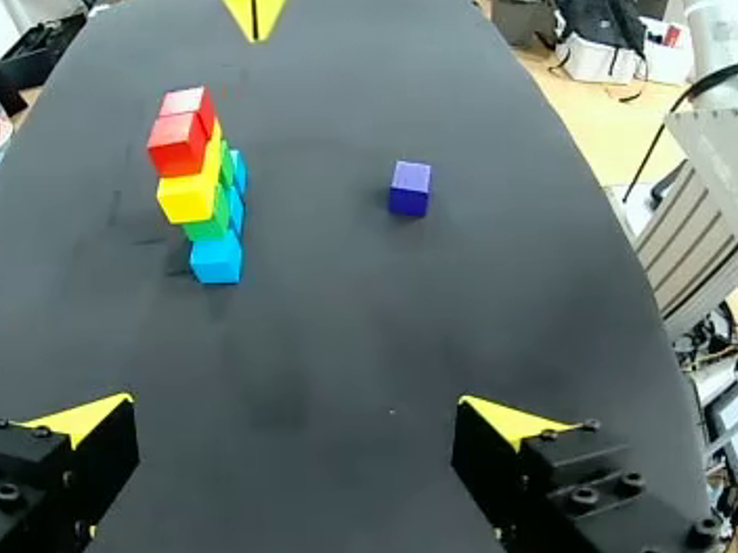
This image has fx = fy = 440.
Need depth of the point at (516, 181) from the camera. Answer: 15.0in
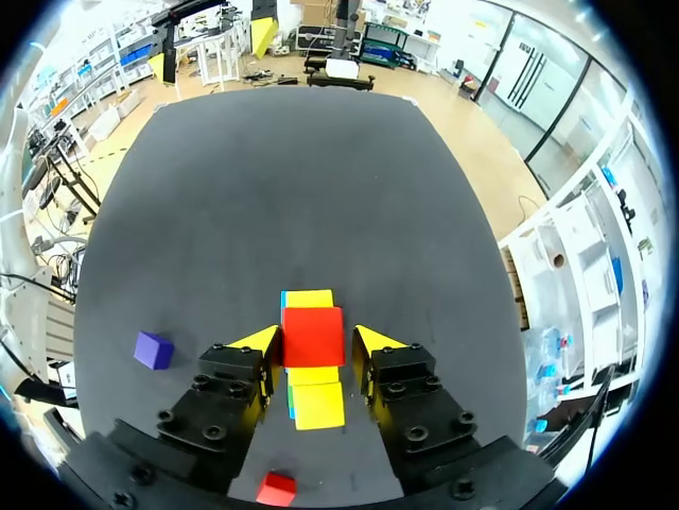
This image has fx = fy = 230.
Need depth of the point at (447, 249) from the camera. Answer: 10.9in
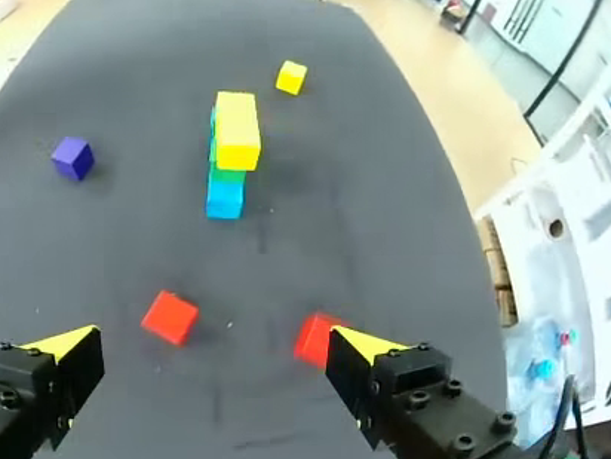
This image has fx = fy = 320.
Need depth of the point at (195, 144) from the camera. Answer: 12.2in
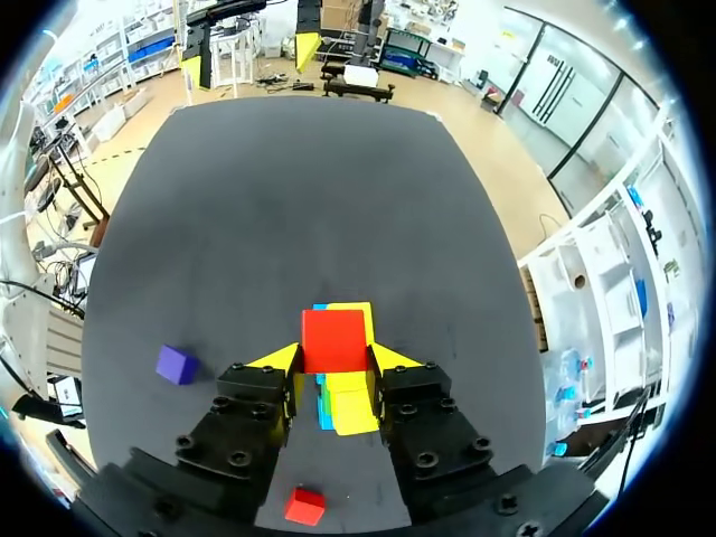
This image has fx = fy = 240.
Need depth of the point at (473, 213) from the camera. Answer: 14.1in
